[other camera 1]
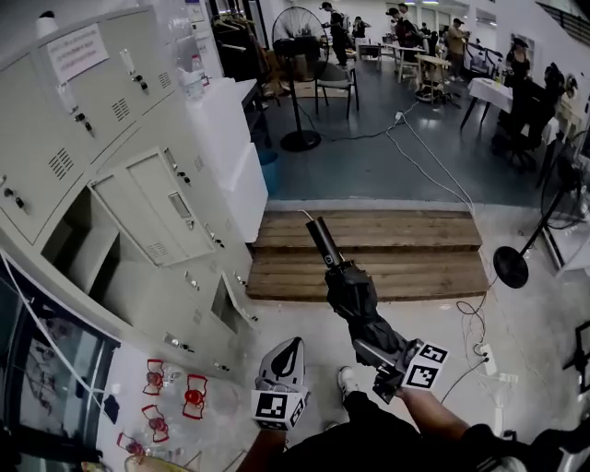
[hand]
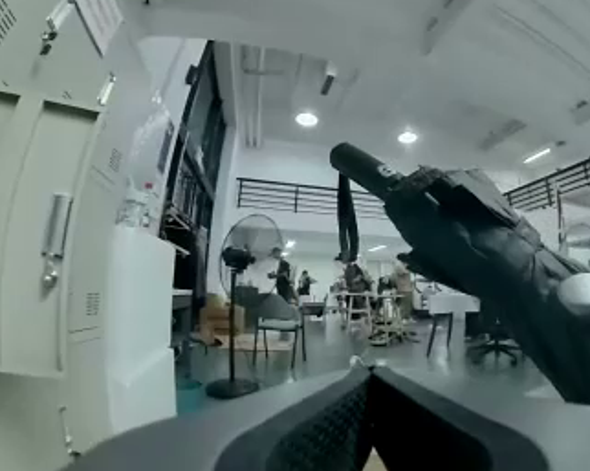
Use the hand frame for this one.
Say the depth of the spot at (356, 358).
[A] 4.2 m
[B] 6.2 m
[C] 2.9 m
C
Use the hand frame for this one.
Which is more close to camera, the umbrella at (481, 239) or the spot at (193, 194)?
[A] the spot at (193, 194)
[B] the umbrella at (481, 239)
B
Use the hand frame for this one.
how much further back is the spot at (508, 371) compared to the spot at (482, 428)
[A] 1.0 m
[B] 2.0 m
B
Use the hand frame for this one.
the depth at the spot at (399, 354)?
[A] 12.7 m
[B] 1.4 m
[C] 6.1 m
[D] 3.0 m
D
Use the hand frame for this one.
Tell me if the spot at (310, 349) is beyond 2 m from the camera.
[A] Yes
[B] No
A
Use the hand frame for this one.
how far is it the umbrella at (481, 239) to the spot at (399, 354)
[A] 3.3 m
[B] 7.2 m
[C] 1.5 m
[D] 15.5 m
A
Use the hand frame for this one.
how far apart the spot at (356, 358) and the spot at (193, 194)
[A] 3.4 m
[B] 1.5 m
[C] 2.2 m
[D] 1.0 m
A
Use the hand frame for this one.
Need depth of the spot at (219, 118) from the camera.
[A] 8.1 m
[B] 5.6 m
B
